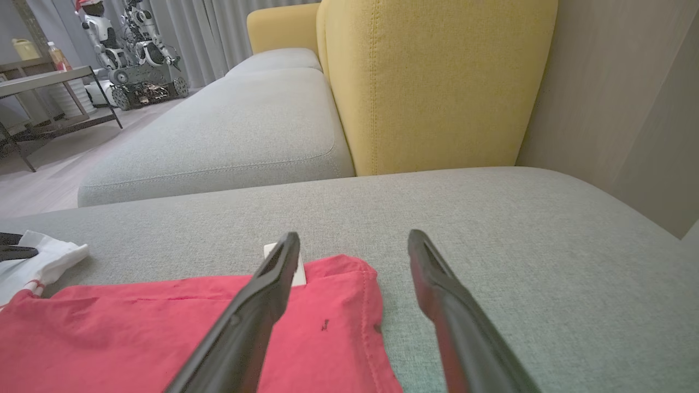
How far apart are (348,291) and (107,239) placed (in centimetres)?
27.4

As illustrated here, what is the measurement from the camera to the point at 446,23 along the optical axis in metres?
0.359

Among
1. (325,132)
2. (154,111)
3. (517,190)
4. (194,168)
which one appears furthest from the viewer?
(154,111)

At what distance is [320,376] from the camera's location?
14.0 centimetres

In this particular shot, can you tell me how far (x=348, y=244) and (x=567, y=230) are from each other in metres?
0.204

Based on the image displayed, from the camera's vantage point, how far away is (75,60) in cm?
275.3

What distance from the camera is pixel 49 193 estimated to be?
48.24 inches

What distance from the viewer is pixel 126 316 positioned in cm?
17.9

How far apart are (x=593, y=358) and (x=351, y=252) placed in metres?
0.171

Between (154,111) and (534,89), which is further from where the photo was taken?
(154,111)

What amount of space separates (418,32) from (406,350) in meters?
0.396

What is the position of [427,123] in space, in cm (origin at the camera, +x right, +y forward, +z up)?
(12.6, 43.8, 15.6)

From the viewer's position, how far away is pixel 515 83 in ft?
1.358

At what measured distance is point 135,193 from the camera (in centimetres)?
49.8

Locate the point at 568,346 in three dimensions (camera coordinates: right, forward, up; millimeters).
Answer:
(133, 159, -78)

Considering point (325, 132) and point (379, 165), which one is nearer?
point (379, 165)

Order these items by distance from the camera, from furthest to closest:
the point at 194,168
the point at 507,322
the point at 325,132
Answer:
the point at 325,132, the point at 194,168, the point at 507,322

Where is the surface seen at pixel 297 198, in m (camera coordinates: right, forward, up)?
(-0.062, 0.320, 0.024)

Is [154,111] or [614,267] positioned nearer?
[614,267]

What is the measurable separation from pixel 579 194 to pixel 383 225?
0.791 ft

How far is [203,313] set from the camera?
0.181m

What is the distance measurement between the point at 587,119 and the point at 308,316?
1.592ft

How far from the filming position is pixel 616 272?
0.665 feet
